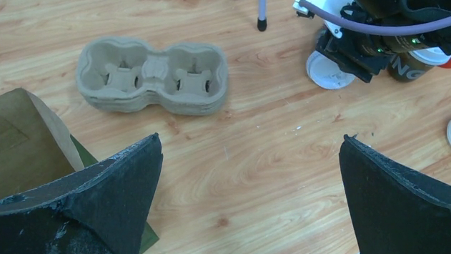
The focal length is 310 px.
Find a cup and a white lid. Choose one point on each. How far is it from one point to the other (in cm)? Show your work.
Cup: pixel (411, 64), depth ≈ 54.4 cm
White lid: pixel (324, 72), depth ≈ 54.6 cm
Offset in the image plane ≈ 15.4 cm
Depth offset = 54.6 - 54.4 = 0.2 cm
Straight-line distance = √(offset in the image plane² + depth offset²) = √(15.4² + 0.2²) = 15.4 cm
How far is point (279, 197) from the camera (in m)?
0.472
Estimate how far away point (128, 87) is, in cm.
47.7
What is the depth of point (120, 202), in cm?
10.1
